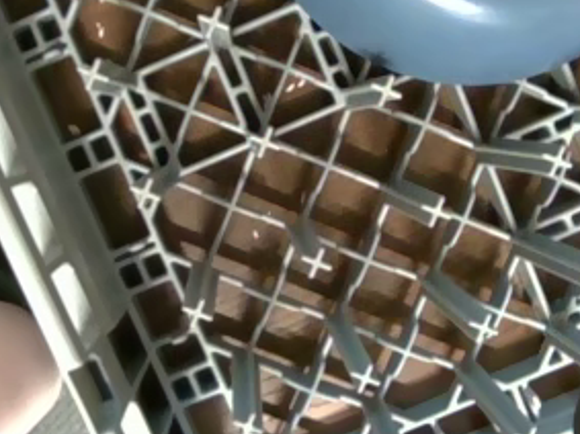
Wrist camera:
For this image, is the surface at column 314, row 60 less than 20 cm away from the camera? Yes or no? No.
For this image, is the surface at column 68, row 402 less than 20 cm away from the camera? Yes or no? No.
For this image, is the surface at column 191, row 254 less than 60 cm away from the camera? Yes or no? Yes.
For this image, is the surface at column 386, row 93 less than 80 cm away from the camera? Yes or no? Yes.
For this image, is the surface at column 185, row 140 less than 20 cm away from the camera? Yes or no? No.
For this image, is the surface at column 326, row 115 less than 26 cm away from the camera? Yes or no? No.
